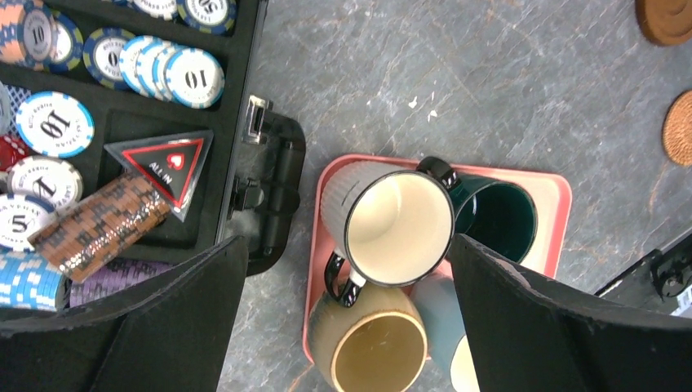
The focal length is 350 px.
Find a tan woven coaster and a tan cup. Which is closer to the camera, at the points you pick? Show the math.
Tan woven coaster: at (673, 151), depth ≈ 46.5 cm
Tan cup: at (366, 338), depth ≈ 35.1 cm
Compare the depths: 35.1 < 46.5
Answer: tan cup
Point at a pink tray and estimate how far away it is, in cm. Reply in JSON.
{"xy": [546, 187], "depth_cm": 41.2}
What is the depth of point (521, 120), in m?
0.389
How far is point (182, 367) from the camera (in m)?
0.090
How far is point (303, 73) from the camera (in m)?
0.311
